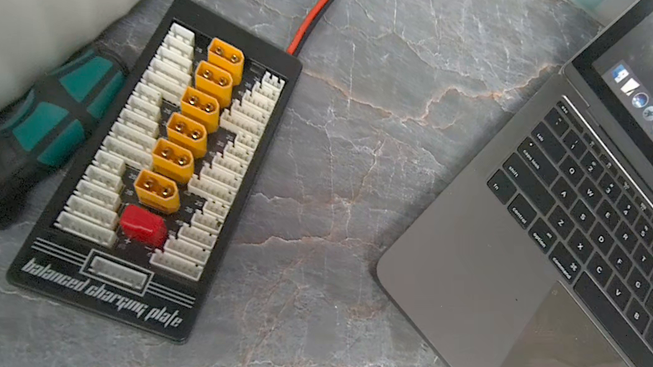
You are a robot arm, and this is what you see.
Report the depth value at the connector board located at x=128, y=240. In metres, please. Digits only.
0.167
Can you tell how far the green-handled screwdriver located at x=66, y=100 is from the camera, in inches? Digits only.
6.5
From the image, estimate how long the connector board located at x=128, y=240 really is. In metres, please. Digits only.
0.140
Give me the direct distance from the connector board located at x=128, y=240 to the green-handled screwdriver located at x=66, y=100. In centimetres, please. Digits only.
5.8
